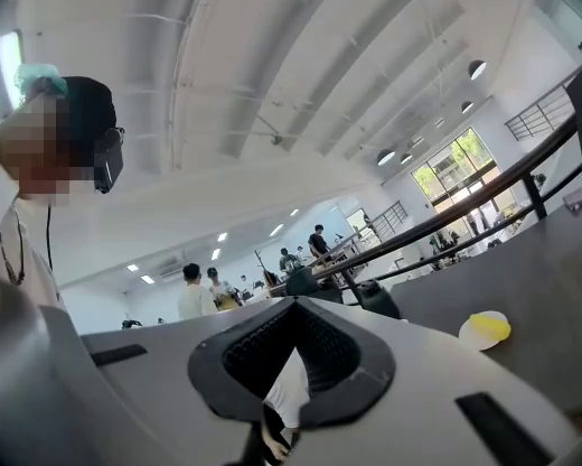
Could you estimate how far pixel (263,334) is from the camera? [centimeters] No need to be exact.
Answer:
around 9 centimetres
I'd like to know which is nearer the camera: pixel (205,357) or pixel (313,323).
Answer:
pixel (205,357)
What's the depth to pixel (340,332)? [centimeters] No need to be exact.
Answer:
around 8 centimetres
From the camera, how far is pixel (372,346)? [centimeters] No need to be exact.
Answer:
around 6 centimetres
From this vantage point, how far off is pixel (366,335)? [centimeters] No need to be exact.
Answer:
around 7 centimetres
